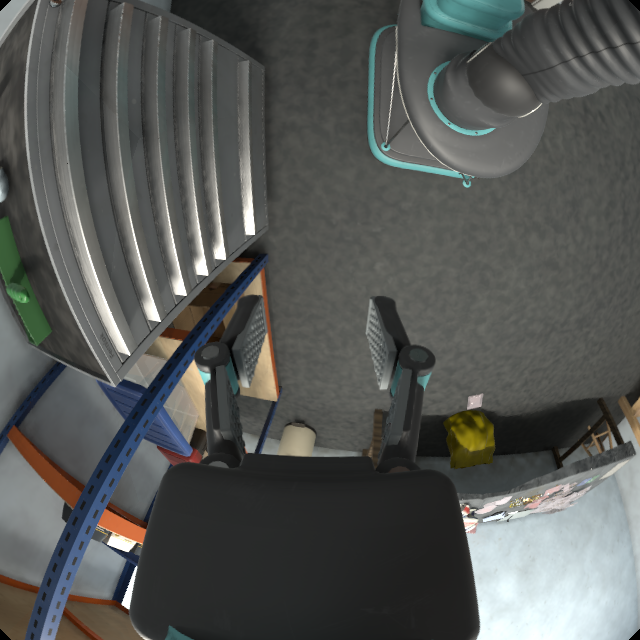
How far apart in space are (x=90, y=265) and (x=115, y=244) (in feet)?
0.27

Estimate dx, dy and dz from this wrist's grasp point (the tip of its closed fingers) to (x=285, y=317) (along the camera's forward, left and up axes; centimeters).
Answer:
(116.6, 16.7, 1.6)

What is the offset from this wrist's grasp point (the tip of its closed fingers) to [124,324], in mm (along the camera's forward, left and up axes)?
(209, 307, -3)

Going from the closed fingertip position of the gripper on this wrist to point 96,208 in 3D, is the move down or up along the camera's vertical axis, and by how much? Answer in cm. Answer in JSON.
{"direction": "up", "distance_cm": 17.0}

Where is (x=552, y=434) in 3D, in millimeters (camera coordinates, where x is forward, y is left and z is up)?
(1575, -2049, -1009)

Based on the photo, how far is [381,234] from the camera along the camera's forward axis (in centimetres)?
98.8

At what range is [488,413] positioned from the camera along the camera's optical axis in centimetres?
149.4

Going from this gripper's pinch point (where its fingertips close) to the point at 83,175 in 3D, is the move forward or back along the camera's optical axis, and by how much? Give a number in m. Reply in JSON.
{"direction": "forward", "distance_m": 0.076}

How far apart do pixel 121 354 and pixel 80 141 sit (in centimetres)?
35.3

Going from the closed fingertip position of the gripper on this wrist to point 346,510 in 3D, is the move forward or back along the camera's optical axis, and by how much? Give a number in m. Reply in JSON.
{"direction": "back", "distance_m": 0.093}

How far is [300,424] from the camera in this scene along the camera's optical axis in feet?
5.81

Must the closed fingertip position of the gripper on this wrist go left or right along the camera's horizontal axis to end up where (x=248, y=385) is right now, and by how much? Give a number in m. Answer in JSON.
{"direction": "left", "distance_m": 0.030}

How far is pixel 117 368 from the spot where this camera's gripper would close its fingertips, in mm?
423

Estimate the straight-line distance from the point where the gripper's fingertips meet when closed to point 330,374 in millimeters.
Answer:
1381

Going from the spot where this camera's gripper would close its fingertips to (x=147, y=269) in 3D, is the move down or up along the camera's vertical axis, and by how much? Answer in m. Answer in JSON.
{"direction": "up", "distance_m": 0.090}

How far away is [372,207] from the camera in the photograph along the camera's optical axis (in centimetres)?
93.3

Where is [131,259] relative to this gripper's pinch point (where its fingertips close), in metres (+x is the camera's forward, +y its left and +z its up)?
(0.230, 0.316, 0.106)

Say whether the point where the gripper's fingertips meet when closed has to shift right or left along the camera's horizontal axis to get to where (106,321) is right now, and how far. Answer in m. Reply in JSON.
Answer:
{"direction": "left", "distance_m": 0.331}

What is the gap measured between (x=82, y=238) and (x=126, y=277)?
134 mm

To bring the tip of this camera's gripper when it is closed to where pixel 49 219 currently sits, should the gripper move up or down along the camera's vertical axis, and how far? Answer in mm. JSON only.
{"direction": "up", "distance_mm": 133}
